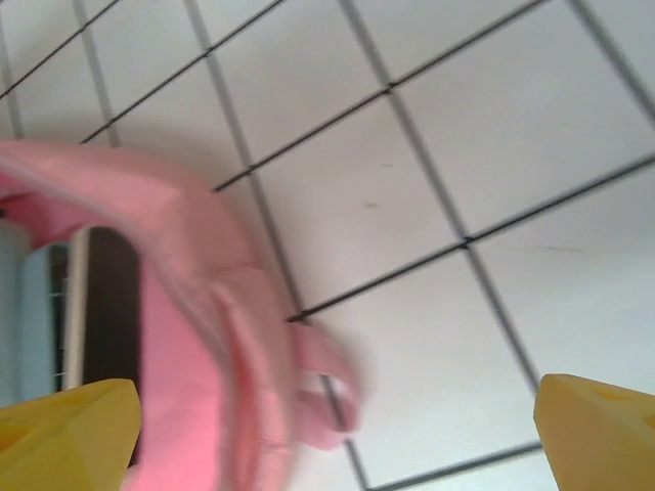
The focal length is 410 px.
In camera coordinates, point (269, 244) has a depth of 25.1 cm.
In camera coordinates, point (54, 299) has a depth of 23.1 cm.
In camera coordinates, point (257, 285) has a depth of 20.1 cm.
In camera coordinates, point (521, 201) has a depth of 20.1 cm.
In camera coordinates, point (644, 237) has a depth of 18.1 cm.
In camera coordinates, point (178, 247) has a depth of 19.8 cm.
